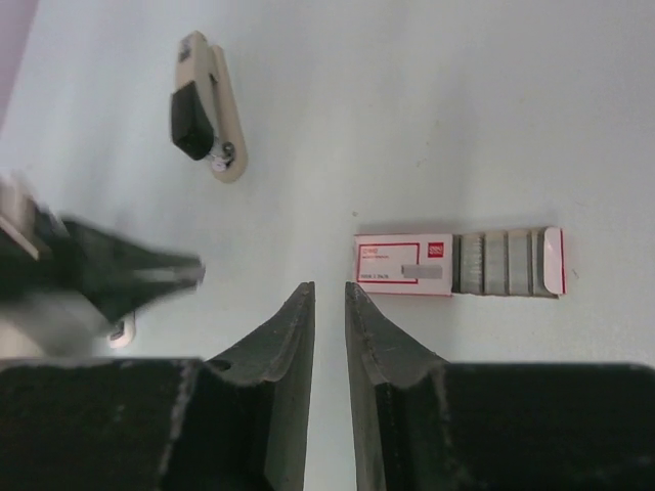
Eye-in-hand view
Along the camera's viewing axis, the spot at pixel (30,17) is 64cm out.
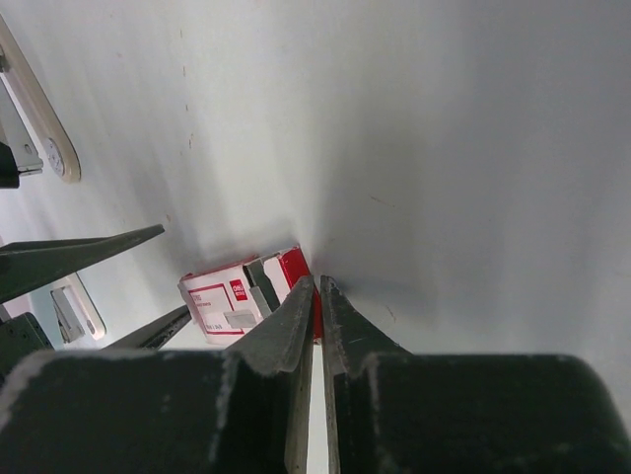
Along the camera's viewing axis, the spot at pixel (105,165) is 25cm out.
